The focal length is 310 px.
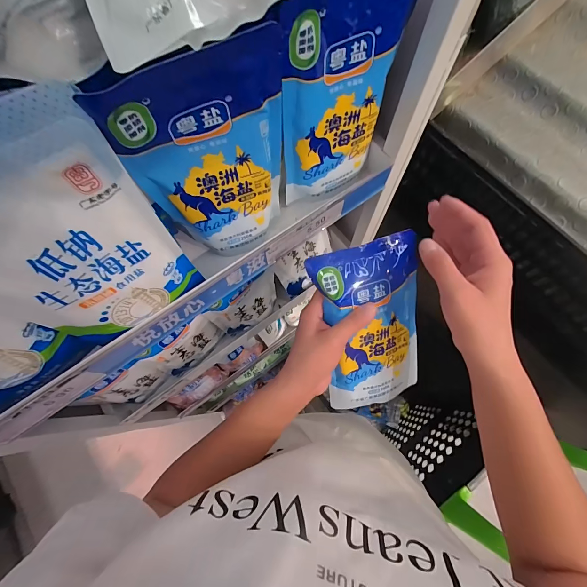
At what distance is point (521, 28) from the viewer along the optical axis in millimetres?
491

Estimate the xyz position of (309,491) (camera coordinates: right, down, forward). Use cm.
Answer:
(1.2, 15.0, 23.4)

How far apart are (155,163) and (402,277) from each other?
0.24 meters

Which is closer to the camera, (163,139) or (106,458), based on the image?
(163,139)

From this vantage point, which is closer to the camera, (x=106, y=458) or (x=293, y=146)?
(x=293, y=146)

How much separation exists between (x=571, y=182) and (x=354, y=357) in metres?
0.46

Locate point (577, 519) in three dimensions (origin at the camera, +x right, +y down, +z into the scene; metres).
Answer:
(0.228, 0.181, 0.248)

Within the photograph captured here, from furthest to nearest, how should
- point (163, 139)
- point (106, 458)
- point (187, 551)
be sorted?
point (106, 458) > point (163, 139) > point (187, 551)

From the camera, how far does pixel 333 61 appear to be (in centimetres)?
22.1

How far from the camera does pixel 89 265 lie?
0.20 m

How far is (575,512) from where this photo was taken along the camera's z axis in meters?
0.25

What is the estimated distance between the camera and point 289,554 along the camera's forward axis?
0.18 m

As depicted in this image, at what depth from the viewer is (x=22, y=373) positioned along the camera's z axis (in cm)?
25.1

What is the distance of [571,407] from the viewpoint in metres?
0.60

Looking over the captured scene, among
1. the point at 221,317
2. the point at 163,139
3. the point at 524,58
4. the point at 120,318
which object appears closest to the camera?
the point at 163,139

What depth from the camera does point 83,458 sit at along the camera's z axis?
1307 mm

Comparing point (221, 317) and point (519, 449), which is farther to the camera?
point (221, 317)

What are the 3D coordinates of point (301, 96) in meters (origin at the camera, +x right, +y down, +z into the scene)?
(0.006, -0.148, 0.232)

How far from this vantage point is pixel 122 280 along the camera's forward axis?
22.2 centimetres

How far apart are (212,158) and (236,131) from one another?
0.089 feet

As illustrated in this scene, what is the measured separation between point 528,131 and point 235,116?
0.53 metres

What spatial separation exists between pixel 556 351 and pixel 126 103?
0.73 meters

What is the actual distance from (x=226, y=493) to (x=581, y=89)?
0.71 m
